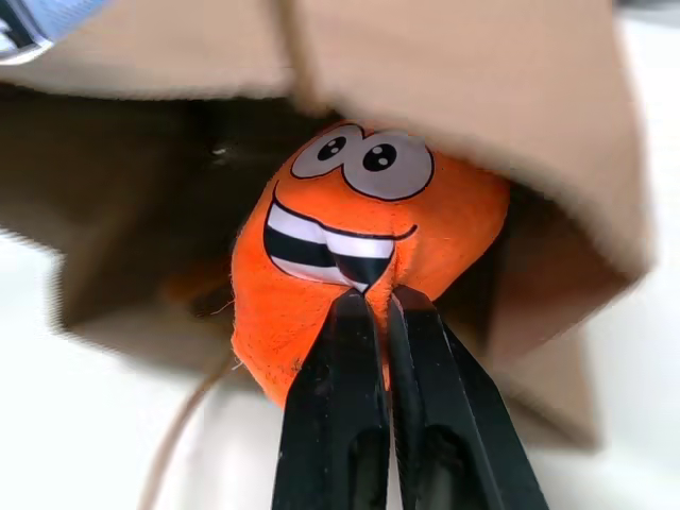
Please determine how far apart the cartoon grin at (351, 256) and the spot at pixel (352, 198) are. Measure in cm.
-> 1.7 centimeters
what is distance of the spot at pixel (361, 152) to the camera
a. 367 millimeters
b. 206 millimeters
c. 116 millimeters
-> c
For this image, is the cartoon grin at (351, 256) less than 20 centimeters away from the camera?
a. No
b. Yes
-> b
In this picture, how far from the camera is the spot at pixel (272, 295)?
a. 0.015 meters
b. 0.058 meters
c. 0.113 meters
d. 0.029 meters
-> c
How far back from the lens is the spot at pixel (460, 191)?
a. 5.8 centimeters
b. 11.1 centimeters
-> b
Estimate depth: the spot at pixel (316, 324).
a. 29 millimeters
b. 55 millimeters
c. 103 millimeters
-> c
